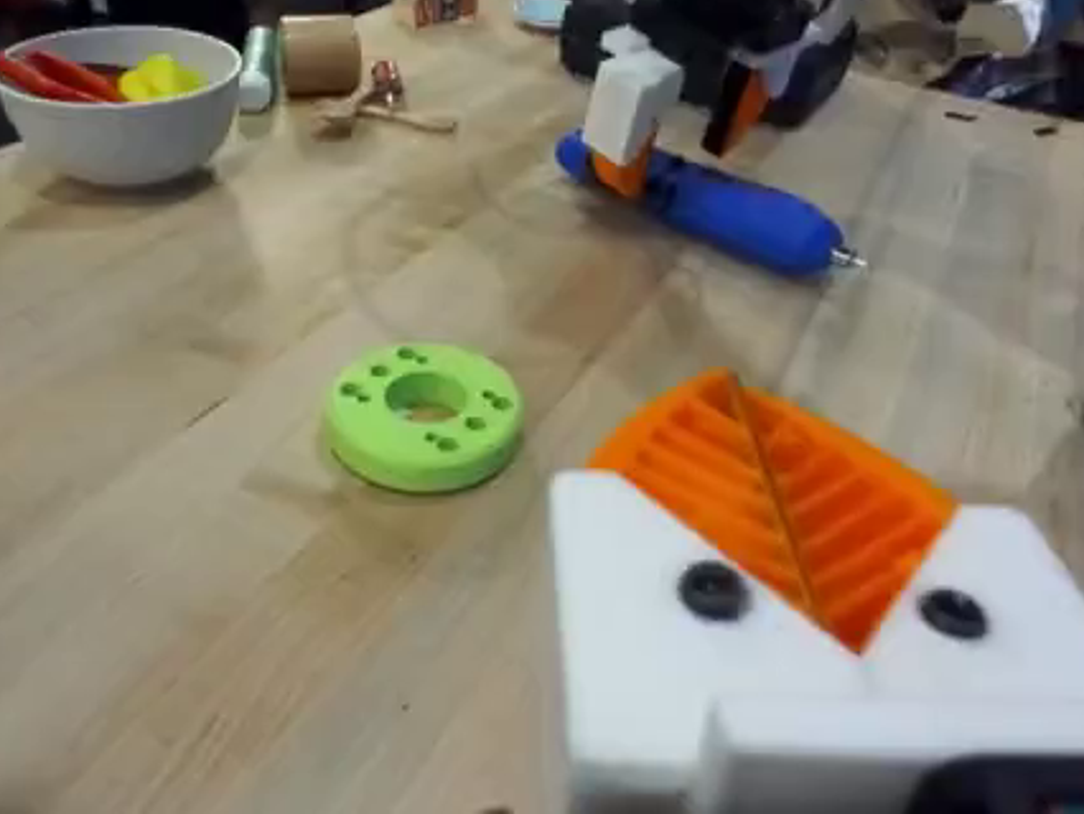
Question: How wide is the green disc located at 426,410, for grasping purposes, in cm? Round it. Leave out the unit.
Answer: 9

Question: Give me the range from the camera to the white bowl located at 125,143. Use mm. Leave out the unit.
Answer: 558

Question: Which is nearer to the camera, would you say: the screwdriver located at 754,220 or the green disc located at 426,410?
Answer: green disc

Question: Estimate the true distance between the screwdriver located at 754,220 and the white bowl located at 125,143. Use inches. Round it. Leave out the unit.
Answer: 15

